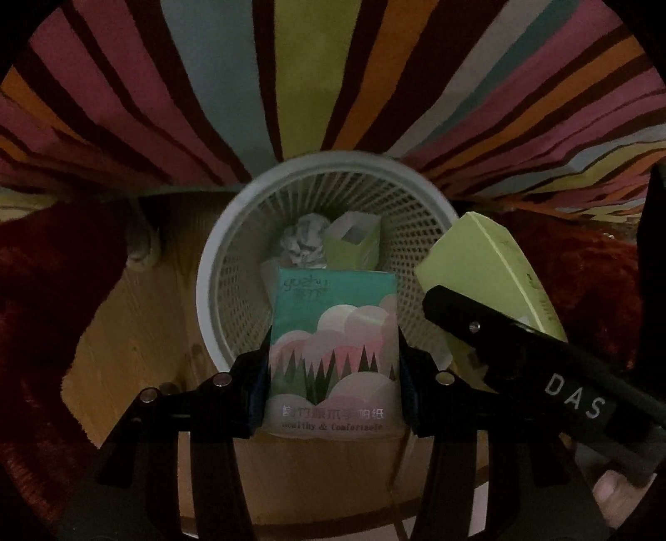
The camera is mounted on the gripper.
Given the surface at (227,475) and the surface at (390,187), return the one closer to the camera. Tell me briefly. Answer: The surface at (227,475) is in front.
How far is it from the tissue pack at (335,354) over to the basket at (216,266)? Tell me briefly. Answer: Close to 13.3 cm.
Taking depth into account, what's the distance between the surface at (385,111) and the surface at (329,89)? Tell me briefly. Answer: About 3.6 cm.
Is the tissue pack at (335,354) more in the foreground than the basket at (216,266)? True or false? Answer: true
